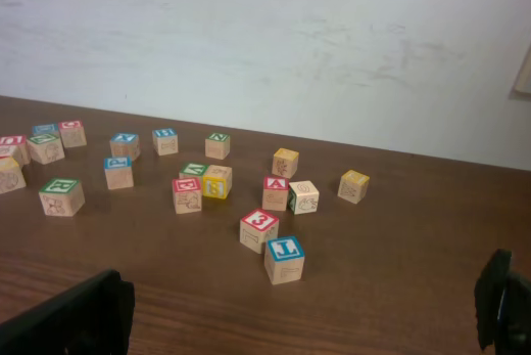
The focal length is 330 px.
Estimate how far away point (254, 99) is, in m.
0.605
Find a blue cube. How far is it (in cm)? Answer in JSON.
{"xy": [284, 258], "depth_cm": 30.4}
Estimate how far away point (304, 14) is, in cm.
52.8
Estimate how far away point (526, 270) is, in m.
0.375
